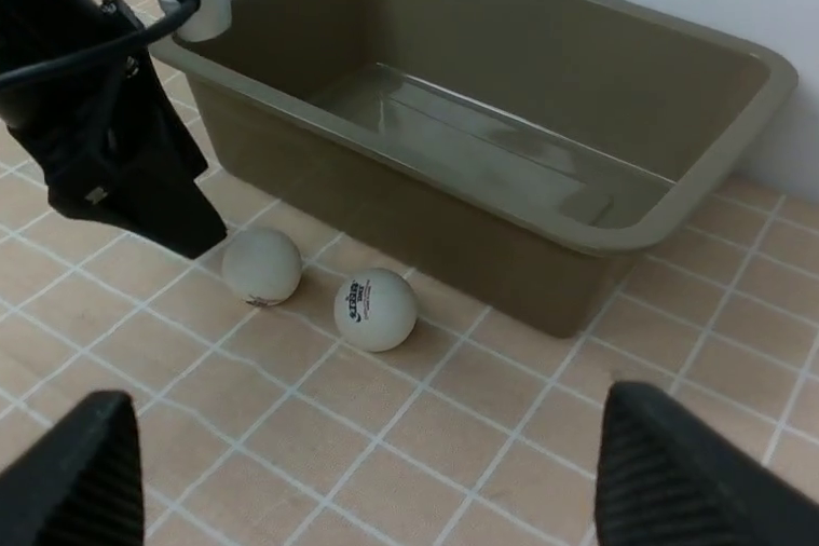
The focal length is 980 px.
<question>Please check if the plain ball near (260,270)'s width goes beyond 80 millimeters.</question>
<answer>No</answer>
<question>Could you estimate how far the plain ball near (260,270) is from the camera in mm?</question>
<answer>481 millimeters</answer>
